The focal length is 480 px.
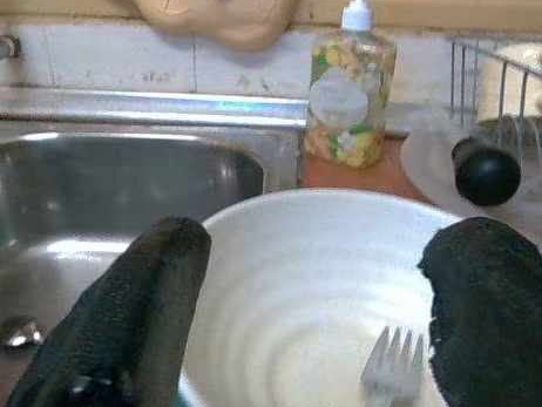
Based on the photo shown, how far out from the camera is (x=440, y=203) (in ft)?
1.177

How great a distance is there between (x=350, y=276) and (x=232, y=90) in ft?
1.266

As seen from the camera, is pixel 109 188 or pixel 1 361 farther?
pixel 109 188

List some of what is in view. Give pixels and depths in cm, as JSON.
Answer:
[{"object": "white bowl", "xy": [316, 324], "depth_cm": 23.4}]

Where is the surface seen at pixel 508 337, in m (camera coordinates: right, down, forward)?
(0.035, 0.020, 0.069)

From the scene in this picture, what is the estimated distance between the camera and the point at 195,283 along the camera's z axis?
92 mm

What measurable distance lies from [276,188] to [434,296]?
0.323 m

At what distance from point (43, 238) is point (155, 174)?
157 millimetres

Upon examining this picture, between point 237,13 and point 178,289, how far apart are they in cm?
49.1

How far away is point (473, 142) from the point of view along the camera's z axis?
370 millimetres

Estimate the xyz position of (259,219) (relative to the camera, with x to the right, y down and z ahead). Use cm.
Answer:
(-0.6, 0.8, 23.3)

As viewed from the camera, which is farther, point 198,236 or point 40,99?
point 40,99

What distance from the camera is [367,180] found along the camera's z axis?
0.441 m

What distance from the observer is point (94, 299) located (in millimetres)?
70

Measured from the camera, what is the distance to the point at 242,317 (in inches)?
8.64

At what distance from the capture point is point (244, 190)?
0.486 meters

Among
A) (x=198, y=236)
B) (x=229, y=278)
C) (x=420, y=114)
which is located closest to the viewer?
(x=198, y=236)

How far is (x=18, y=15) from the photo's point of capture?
0.571 m
